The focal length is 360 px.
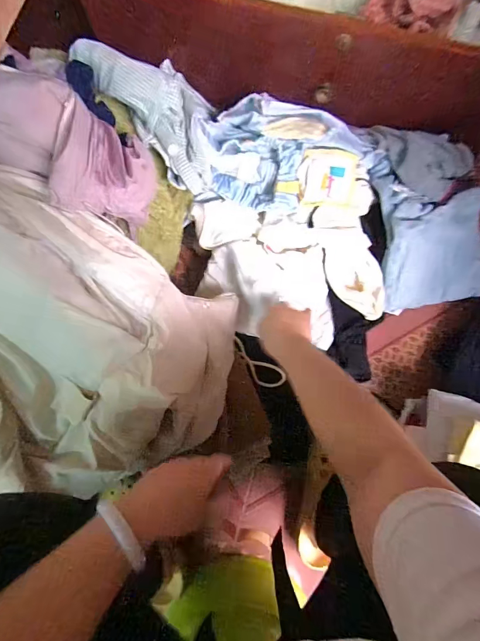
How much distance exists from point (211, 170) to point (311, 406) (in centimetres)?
41.4

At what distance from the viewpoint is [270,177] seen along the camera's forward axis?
62.3 cm

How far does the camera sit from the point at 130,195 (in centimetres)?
49.7

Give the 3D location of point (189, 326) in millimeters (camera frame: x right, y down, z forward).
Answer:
(-77, 9, 548)

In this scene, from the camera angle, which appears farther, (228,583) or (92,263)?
(228,583)

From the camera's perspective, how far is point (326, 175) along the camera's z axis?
23.35 inches

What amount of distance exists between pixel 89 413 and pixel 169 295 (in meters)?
0.21

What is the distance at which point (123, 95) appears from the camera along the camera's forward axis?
0.54 metres

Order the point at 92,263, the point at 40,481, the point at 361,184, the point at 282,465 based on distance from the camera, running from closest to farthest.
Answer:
the point at 92,263 < the point at 40,481 < the point at 361,184 < the point at 282,465

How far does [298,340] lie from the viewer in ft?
1.53

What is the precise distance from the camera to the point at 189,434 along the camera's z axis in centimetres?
57.0

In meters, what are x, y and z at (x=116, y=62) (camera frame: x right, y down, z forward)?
(-0.178, -0.373, 0.520)

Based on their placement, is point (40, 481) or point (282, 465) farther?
point (282, 465)

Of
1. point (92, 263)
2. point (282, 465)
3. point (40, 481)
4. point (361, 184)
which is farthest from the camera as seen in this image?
point (282, 465)

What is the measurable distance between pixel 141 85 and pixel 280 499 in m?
0.74

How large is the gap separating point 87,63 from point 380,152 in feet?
1.62

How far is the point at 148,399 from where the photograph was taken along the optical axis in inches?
19.27

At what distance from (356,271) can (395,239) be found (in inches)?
3.39

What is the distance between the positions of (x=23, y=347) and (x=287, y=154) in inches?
19.88

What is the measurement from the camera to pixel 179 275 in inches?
29.55

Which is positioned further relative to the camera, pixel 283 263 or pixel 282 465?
pixel 282 465

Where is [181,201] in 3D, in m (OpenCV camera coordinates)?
(-0.102, -0.208, 0.632)

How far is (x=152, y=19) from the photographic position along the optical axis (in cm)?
61.2
